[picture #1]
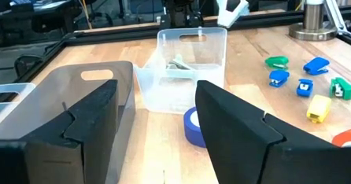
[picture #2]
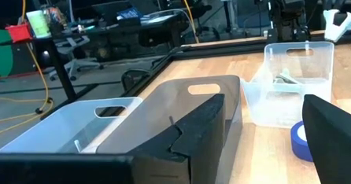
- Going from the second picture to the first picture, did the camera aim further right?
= yes
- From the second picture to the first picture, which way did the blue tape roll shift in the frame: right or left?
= left
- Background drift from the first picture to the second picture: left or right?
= right
